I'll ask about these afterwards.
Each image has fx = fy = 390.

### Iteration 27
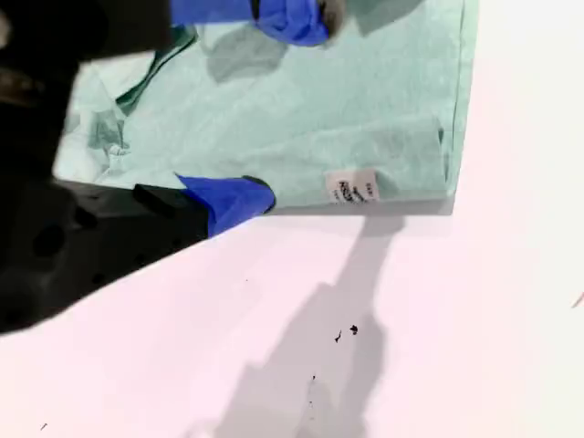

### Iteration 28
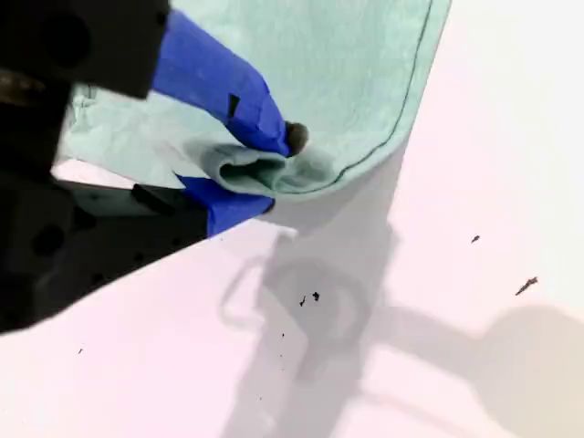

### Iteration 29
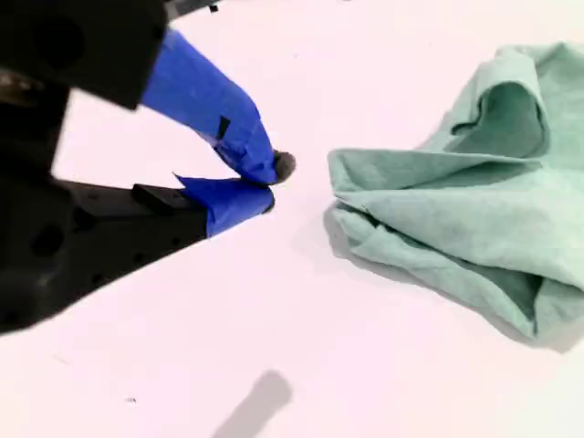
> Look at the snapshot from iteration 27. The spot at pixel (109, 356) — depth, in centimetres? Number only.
21
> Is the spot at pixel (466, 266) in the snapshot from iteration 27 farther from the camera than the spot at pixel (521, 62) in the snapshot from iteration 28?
yes
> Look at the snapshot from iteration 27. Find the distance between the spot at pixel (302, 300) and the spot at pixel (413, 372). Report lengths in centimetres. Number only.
5
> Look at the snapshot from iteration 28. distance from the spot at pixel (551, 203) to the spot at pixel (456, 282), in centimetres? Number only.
4
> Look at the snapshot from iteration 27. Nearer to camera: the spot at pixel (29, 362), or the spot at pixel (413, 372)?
spot at pixel (413, 372)
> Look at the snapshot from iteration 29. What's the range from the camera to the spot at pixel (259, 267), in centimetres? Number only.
24
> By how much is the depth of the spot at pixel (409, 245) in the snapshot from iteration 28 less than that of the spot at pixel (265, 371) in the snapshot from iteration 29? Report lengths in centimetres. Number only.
5
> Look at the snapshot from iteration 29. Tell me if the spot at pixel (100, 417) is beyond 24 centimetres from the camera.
no
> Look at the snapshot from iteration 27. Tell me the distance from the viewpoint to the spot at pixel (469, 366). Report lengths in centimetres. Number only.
12
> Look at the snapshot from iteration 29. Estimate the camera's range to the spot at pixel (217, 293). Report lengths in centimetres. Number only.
23
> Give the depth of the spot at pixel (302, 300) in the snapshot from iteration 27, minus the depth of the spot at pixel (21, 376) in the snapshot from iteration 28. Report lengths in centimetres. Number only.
-15
